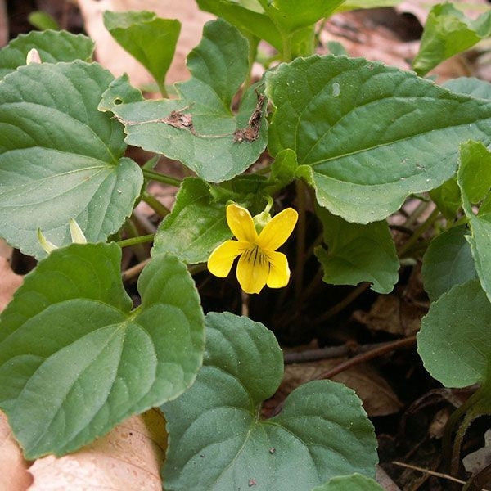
sensor-to-yellow violet flower distance ... 250 millimetres
the green leaf at <254, 440> camera range ... 239 millimetres
distance camera to the yellow petal at <253, 270> ... 251 millimetres
depth reading for the spot at pixel <67, 286> ... 232 millimetres
the yellow petal at <253, 270> distance from the green leaf at <254, 440> ... 41 millimetres
distance the spot at pixel <213, 96> to the yellow violet flower at <254, 250> ... 52 millimetres
viewer distance to the spot at pixel <213, 96> ... 279 millimetres
camera range to the spot at pixel <52, 387> ... 228 millimetres
